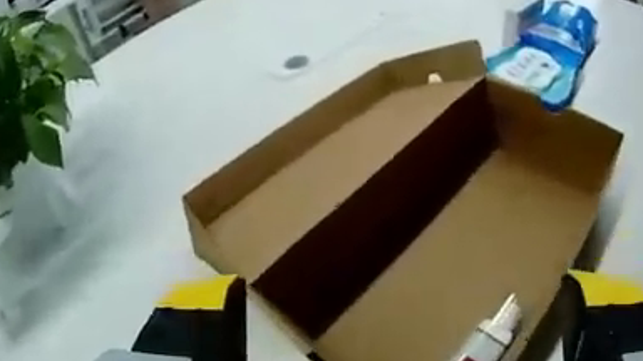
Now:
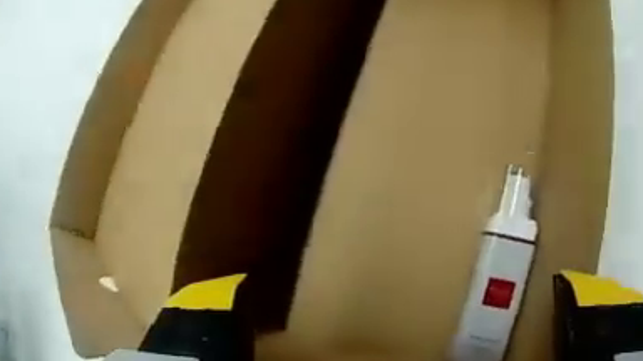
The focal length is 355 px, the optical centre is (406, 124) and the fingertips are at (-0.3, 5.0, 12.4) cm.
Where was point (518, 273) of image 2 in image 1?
out of view
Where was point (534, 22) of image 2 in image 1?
[566, 212]
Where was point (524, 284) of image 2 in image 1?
out of view
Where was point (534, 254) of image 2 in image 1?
[503, 354]
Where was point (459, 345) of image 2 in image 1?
out of view
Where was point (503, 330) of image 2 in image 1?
out of view
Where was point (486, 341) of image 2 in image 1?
out of view
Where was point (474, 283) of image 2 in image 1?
[455, 356]
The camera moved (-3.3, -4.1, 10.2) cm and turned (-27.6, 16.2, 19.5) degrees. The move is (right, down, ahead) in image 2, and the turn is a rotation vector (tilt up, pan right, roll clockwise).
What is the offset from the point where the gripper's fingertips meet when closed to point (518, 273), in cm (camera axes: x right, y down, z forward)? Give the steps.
In image 1: out of view, so can't triangulate
Estimated depth ~ 16.3 cm
Right of the camera ~ 5.7 cm
Down from the camera ~ 7.6 cm
From the fingertips = (right, down, depth) - fingertips = (5.7, 7.6, 16.3) - (-0.3, 5.0, 12.4) = (6.0, 2.6, 3.9) cm
Would closing now pinch that exact spot? no
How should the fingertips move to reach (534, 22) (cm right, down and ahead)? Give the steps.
In image 1: (566, 212)
Lens distortion: too large to triangulate
Estimated depth ~ 24.4 cm
Right of the camera ~ 9.5 cm
Down from the camera ~ -7.5 cm
From the fingertips = (right, down, depth) - fingertips = (9.5, -7.5, 24.4) - (-0.3, 5.0, 12.4) = (9.8, -12.5, 12.0) cm
Would closing now pinch that exact spot? no
